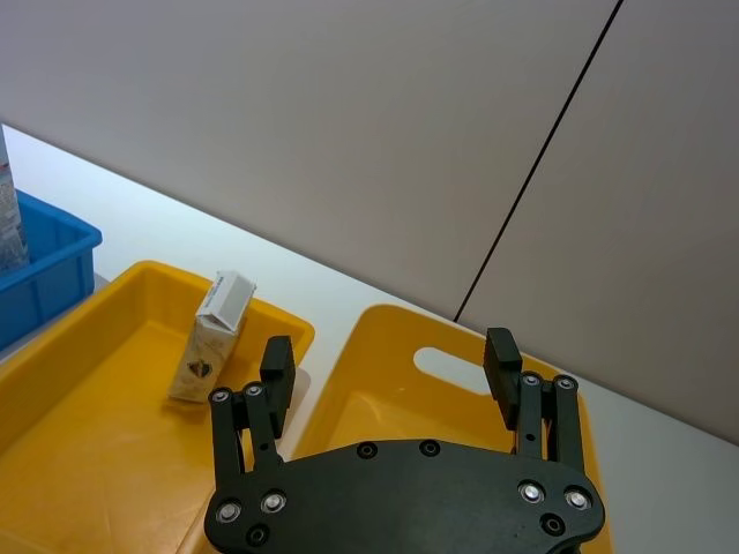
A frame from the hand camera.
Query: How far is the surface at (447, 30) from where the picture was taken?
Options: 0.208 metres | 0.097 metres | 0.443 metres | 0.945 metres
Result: 0.443 metres
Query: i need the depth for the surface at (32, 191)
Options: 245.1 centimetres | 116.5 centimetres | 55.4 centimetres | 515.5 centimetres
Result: 55.4 centimetres
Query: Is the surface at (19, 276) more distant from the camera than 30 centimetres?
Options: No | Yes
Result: Yes
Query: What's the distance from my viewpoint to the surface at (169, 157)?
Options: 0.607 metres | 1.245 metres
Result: 0.607 metres
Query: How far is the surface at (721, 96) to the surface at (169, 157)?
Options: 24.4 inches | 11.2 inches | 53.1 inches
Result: 24.4 inches
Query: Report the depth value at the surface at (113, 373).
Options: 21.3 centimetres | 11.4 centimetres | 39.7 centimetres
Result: 39.7 centimetres
